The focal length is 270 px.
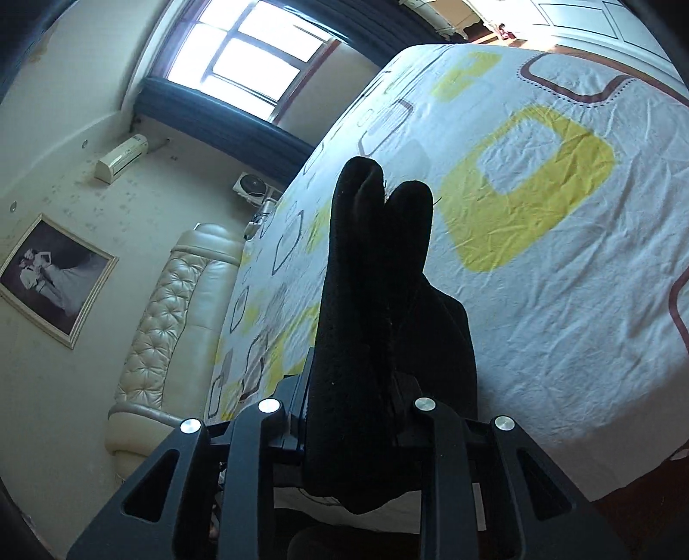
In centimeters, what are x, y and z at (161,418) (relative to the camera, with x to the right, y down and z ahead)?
(-93.9, 66.1, 94.8)

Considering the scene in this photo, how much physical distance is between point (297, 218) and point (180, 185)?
2.121 metres

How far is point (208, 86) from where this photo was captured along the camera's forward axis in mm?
2102

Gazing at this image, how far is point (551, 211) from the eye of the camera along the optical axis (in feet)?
0.753

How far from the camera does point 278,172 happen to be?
2.910 meters

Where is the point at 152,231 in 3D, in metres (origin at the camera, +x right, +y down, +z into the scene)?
(-1.721, -0.485, 1.801)

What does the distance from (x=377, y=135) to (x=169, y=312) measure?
5.017 feet

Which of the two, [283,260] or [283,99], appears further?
[283,99]

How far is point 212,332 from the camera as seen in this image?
1.438 metres

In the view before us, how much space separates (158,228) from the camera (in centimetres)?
186.0

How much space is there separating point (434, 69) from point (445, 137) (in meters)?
0.484

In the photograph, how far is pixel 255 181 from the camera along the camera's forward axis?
2699 millimetres

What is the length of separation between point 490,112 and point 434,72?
46.3 cm

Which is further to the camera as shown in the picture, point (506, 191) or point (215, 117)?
point (215, 117)

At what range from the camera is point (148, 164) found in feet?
6.850

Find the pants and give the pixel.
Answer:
(379, 302)

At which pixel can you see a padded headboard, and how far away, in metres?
(172,328), 1.333 metres

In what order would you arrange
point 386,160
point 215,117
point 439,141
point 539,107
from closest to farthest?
point 539,107 → point 439,141 → point 386,160 → point 215,117

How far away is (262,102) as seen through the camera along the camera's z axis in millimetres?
2422
